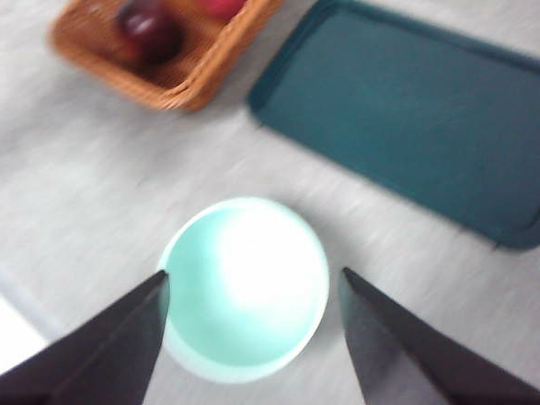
Q1. Is 50cm more than the distance from the fingertips to the teal bowl @ [246, 285]? (yes/no)
A1. yes

Q2. Move the jaws to point at the plum @ [146, 27]: how far each way? (in cm) Just the number. Positive means right and down.
A2. -10.0, -6.7

Q3. How far must the end effector move forward until its tips are level with the plum @ [146, 27]? (in cm) Just the number.
A3. 31.3

